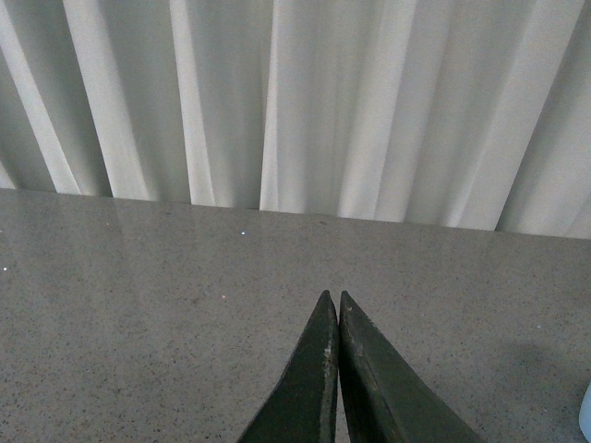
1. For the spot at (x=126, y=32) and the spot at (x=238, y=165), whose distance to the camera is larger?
The spot at (x=238, y=165)
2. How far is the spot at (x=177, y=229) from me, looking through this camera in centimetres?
~63.1cm
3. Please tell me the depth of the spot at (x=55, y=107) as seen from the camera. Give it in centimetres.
~62.2cm
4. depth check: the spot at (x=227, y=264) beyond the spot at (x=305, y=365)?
Yes
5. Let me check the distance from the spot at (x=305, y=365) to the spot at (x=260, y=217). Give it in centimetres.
~61.5cm
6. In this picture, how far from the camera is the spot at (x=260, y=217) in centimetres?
~68.0cm
